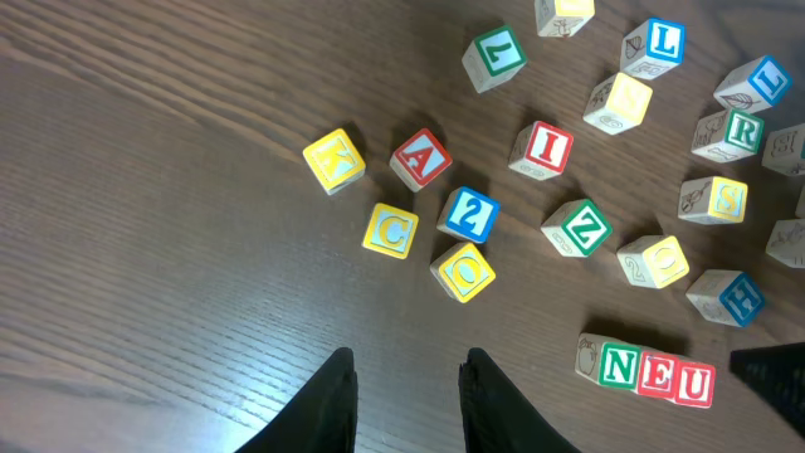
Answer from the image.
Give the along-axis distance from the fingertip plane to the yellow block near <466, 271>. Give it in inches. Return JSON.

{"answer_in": 6.2}

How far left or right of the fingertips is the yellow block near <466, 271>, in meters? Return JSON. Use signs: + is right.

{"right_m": 0.040}

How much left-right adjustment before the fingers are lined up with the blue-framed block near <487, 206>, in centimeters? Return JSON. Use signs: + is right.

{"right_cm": 5.5}

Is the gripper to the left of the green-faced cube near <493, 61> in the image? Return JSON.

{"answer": true}

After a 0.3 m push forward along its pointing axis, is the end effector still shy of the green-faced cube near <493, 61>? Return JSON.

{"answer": false}

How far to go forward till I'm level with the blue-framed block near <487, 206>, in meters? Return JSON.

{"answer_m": 0.180}

